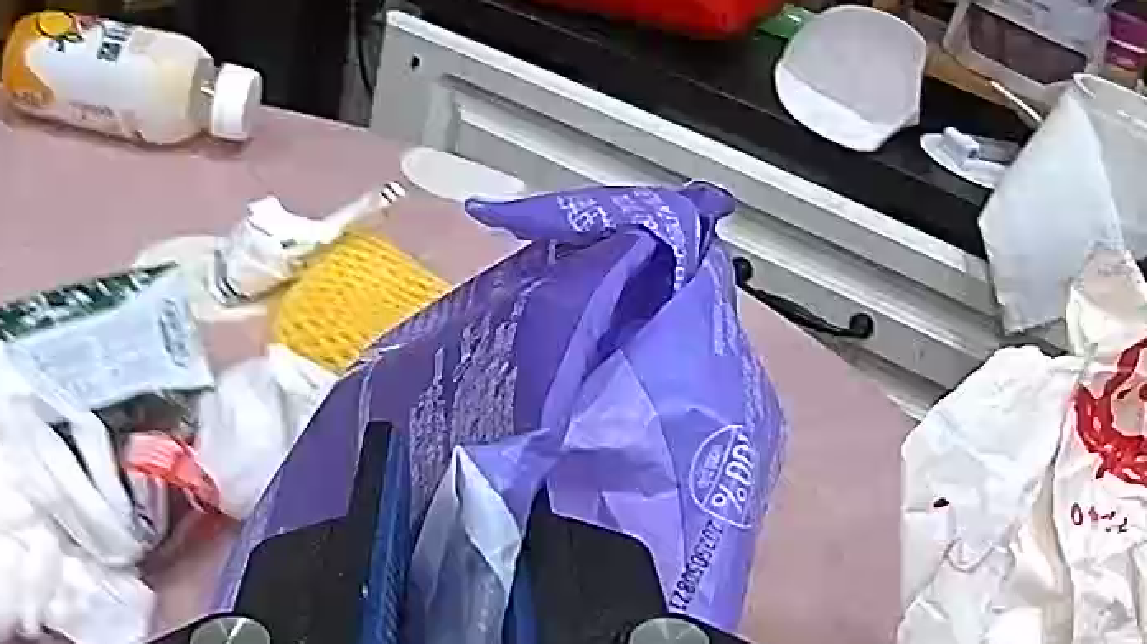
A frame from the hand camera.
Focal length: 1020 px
(1) If both were the same real size, which would look smaller in the photo: the green packet at (101,343) or the fallen drink bottle at (124,76)?
Solution: the fallen drink bottle
(2) Does the fallen drink bottle at (124,76) fail to be farther from the camera than the green packet at (101,343)?
Solution: no
(3) If the photo were flipped upside down, which of the fallen drink bottle at (124,76) or the green packet at (101,343) would end up nearer the top edge?
Solution: the green packet
(4) Suppose a haze effect is added that grows stronger toward the top of the picture; which of the green packet at (101,343) or the fallen drink bottle at (124,76) looks hazier?
Solution: the fallen drink bottle
